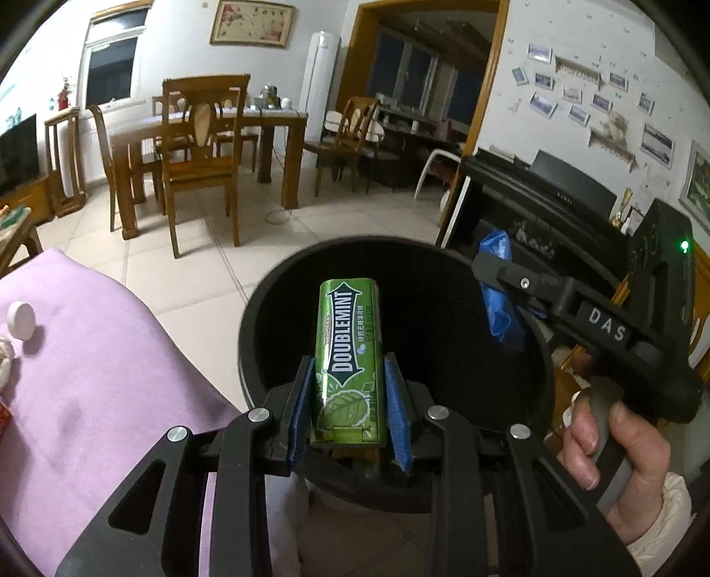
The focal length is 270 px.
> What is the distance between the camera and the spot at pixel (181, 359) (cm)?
That's 15.1 centimetres.
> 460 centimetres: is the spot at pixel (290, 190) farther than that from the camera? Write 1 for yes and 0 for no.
0
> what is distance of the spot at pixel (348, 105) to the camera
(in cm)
It's 235.6 centimetres away.
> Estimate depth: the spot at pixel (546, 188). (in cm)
The spot at pixel (546, 188) sits about 117.0 centimetres away.
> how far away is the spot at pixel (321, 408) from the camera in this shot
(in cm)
Roughly 9.7 centimetres from the viewpoint.
